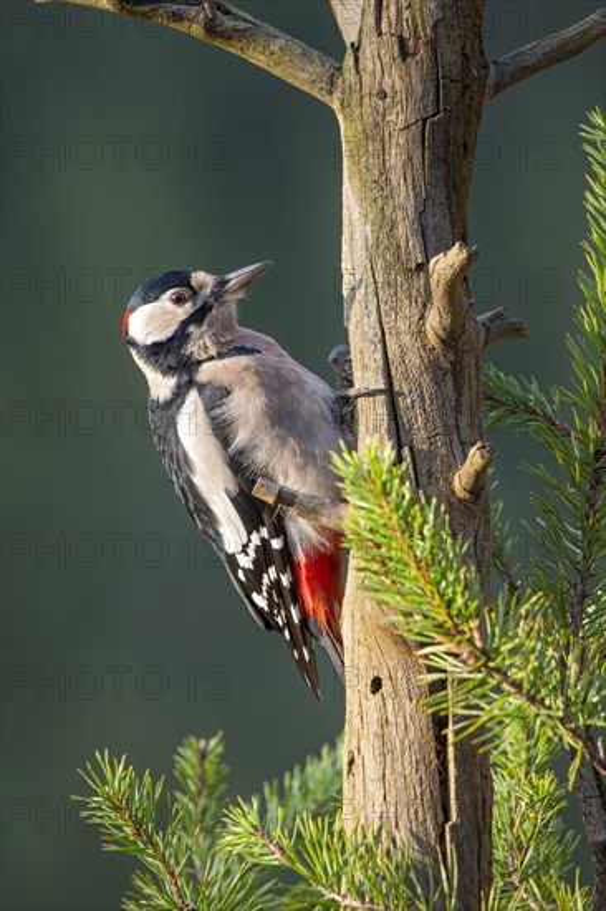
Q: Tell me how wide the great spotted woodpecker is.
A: 8.5 cm
